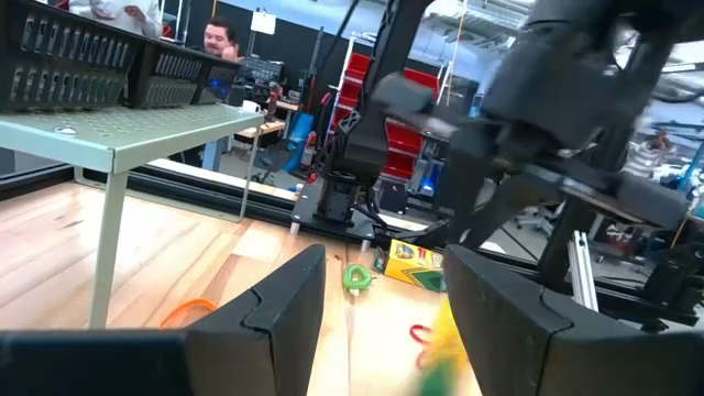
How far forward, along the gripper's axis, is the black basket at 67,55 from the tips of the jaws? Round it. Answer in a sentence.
Only counting the approach direction, the black basket at 67,55 is forward of the fingertip plane by 11 cm.
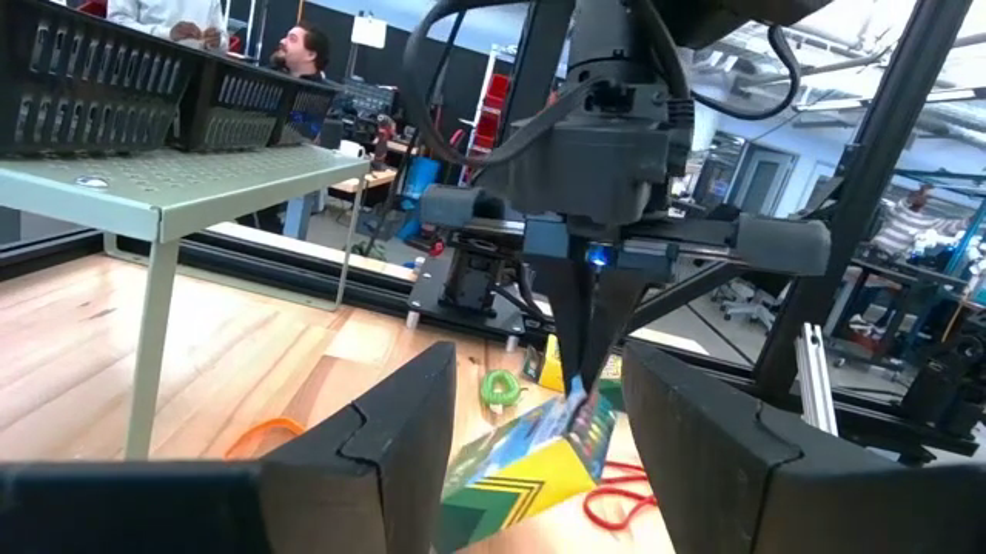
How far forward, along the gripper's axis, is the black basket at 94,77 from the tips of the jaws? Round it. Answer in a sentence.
Only counting the approach direction, the black basket at 94,77 is forward of the fingertip plane by 11 cm.
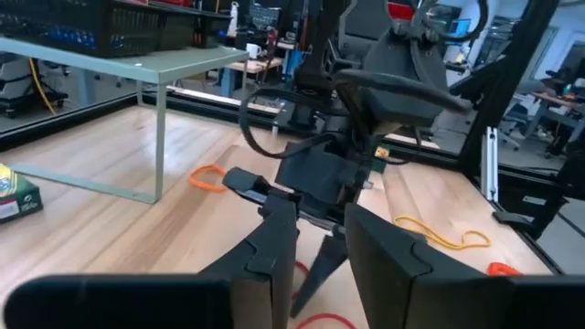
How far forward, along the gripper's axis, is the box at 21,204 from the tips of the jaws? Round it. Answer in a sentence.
Only counting the approach direction, the box at 21,204 is forward of the fingertip plane by 15 cm.
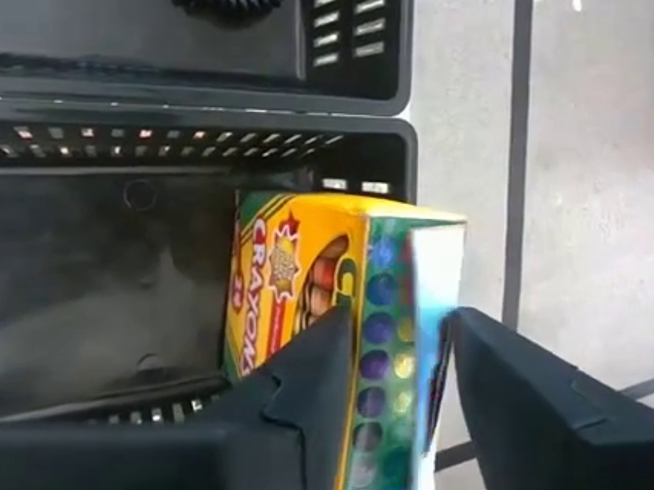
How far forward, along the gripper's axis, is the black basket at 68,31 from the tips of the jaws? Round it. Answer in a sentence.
Only counting the approach direction, the black basket at 68,31 is forward of the fingertip plane by 7 cm.
